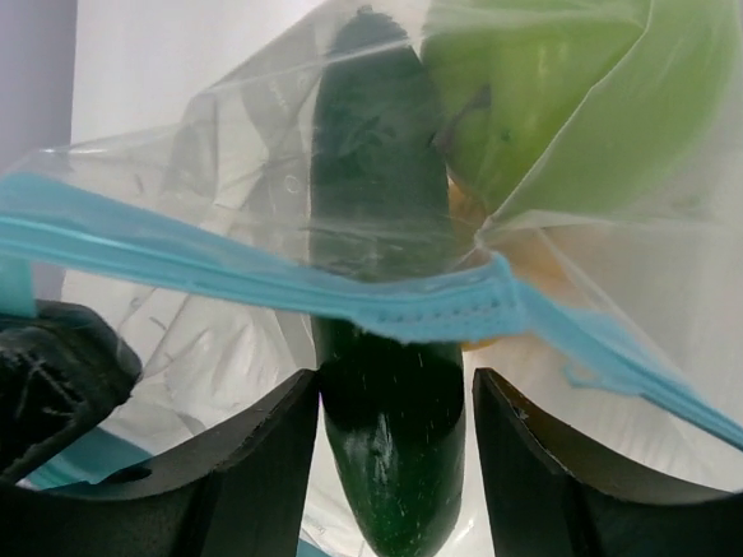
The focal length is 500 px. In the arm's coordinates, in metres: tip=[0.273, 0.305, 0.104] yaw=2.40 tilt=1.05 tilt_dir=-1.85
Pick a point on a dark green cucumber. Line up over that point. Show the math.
Dark green cucumber: pixel (391, 394)
Going straight down, the gripper lands at: (395, 377)
Error right in the picture: about 0.013 m
Error up in the picture: about -0.001 m
Picture right, in the arm's axes = (cos(yaw), sin(yaw)) = (cos(2.40), sin(2.40)) = (-0.737, 0.675)
Picture up, in the arm's axes = (-sin(yaw), cos(yaw)) = (-0.675, -0.737)
Move = error right * picture right + error up * picture up = 0.013 * (-0.737, 0.675) + (-0.001) * (-0.675, -0.737) = (-0.009, 0.010) m
Goal = tip + move = (0.273, 0.305) + (-0.009, 0.010) = (0.264, 0.315) m
Distance to move = sqrt((-0.009)^2 + 0.010^2) = 0.013 m
Already lined up (within 0.02 m)? 0.013 < 0.02, so yes
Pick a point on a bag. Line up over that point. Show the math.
Bag: pixel (581, 254)
Going straight down, the gripper lands at: (395, 377)
Error right in the picture: about 0.027 m
Error up in the picture: about 0.044 m
Picture right, in the arm's axes = (cos(yaw), sin(yaw)) = (cos(2.40), sin(2.40)) = (-0.737, 0.675)
Picture up, in the arm's axes = (-sin(yaw), cos(yaw)) = (-0.675, -0.737)
Move = error right * picture right + error up * picture up = 0.027 * (-0.737, 0.675) + 0.044 * (-0.675, -0.737) = (-0.050, -0.014) m
Goal = tip + move = (0.273, 0.305) + (-0.050, -0.014) = (0.223, 0.291) m
Distance to move = sqrt((-0.050)^2 + (-0.014)^2) = 0.052 m
Already lined up (within 0.02 m)? 0.052 >= 0.02, so no
